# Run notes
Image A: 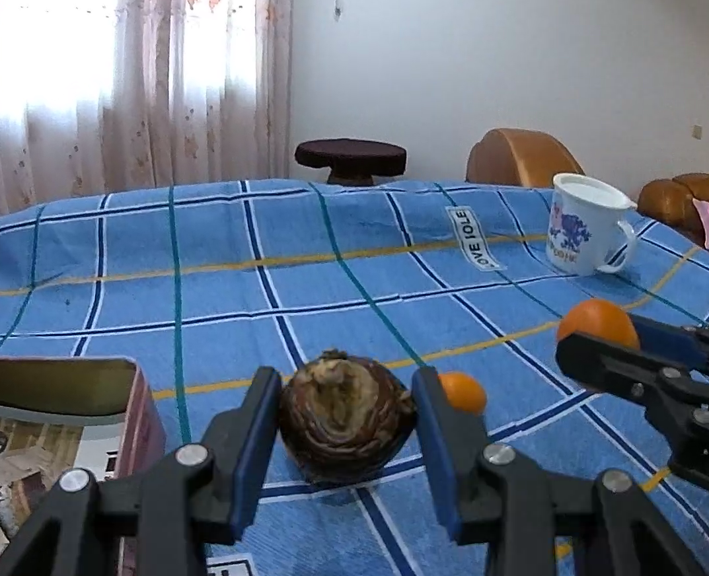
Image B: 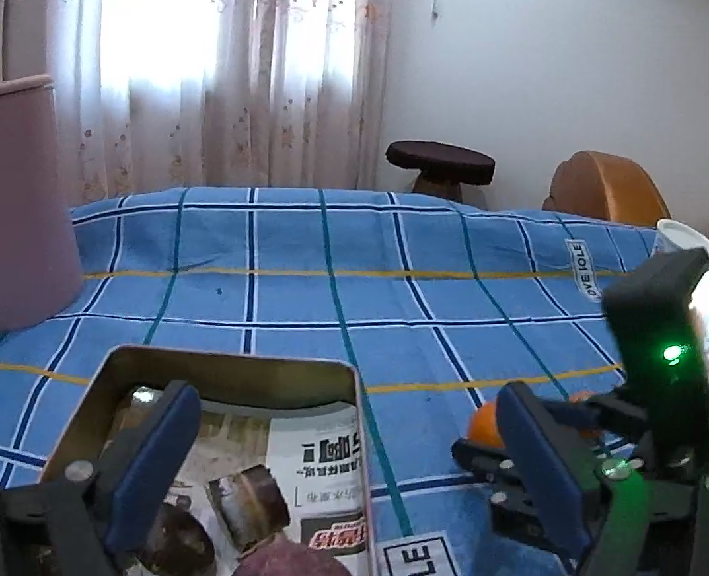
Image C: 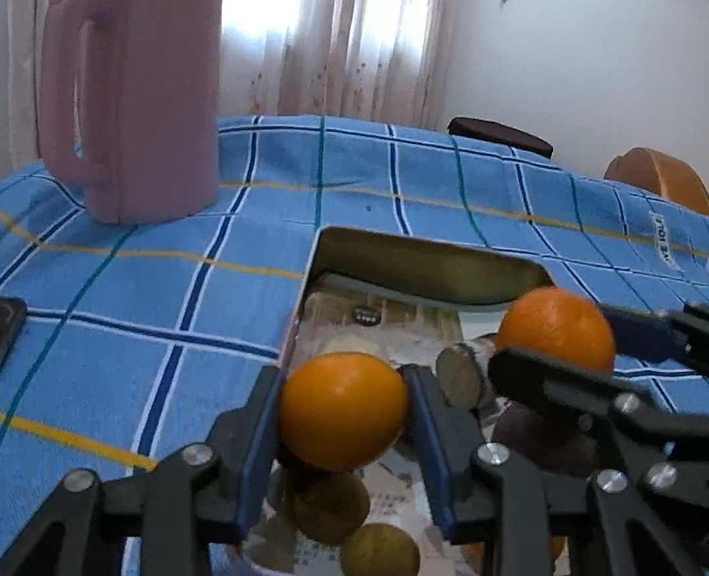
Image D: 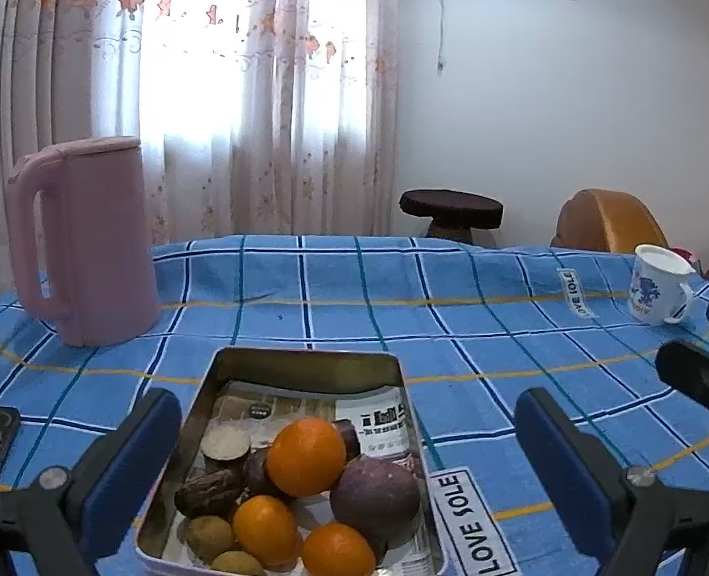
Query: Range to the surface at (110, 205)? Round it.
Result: Around 0.34 m.
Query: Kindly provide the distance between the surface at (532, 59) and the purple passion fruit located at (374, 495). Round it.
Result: Around 2.69 m.
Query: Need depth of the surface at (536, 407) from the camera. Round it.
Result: Around 0.10 m.
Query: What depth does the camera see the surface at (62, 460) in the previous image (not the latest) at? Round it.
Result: Around 0.13 m.
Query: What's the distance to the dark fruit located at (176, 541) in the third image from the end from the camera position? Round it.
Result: Around 0.13 m.
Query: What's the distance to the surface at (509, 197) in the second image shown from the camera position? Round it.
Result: Around 2.38 m.
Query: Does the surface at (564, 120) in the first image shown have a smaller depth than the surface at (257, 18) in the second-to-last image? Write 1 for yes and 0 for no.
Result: 0
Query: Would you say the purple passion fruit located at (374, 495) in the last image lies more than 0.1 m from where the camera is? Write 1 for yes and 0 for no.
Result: 1
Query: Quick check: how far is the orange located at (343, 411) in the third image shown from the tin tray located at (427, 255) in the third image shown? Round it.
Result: Around 0.16 m.
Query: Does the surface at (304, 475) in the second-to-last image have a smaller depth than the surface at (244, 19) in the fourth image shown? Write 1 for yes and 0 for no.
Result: 1
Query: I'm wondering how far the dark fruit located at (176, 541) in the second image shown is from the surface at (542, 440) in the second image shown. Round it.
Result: Around 0.15 m.
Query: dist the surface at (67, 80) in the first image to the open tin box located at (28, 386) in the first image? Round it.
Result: Around 1.15 m.
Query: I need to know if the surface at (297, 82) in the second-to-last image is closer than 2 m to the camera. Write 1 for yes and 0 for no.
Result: 1
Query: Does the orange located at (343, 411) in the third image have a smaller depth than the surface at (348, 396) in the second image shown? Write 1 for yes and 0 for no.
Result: 1
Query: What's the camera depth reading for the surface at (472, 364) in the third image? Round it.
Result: Around 0.14 m.
